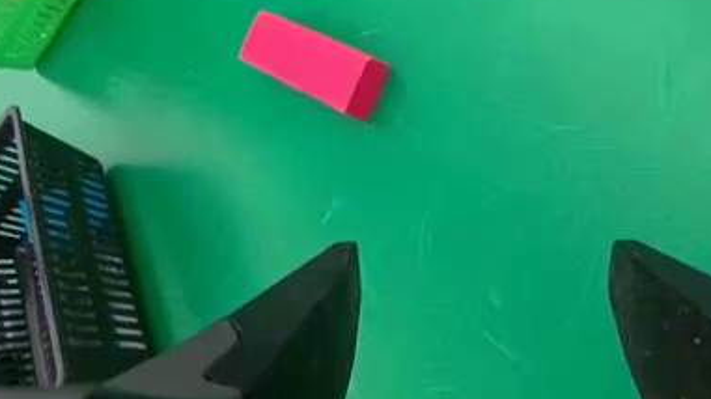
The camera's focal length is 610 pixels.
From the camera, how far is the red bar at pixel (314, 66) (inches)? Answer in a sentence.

The depth is 9.4 inches.

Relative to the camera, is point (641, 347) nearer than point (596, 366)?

Yes.

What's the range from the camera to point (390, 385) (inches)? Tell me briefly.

Roughly 8.7 inches from the viewpoint.

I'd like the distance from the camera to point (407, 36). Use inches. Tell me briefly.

Depth: 9.4 inches.

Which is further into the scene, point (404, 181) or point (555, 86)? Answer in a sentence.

Point (404, 181) is farther.

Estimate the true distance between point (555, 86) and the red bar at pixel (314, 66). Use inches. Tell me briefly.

Somewhere around 3.8 inches.

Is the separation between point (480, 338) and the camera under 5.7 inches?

No.

